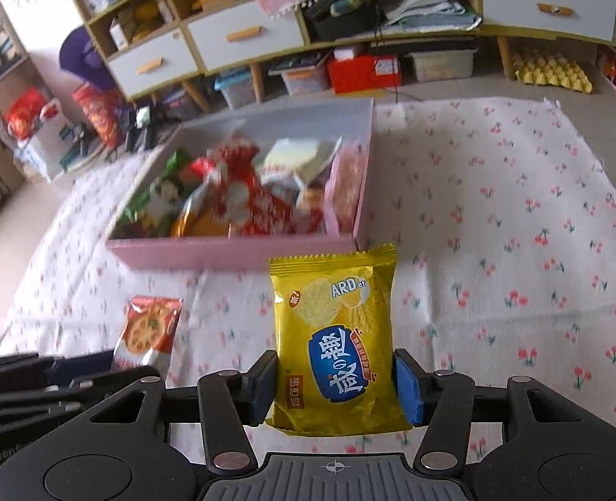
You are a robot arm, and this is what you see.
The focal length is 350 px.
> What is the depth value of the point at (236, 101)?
About 48.2 inches.
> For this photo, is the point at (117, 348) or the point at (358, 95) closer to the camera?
The point at (117, 348).
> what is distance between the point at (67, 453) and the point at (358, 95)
About 46.0 inches.
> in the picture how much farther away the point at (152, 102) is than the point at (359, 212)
About 38.9 inches.
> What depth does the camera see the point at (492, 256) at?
About 9.7 inches.
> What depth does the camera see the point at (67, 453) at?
About 1.9 inches.
